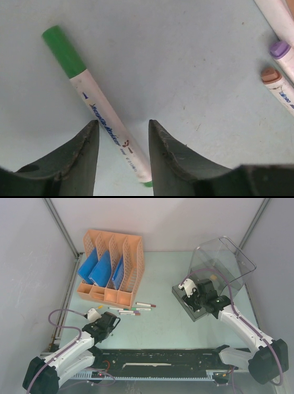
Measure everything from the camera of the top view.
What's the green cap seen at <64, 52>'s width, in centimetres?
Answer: 1.2 cm
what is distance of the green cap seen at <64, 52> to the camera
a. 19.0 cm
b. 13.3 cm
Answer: b
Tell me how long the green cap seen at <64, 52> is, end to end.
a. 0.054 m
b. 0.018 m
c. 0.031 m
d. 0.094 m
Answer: c
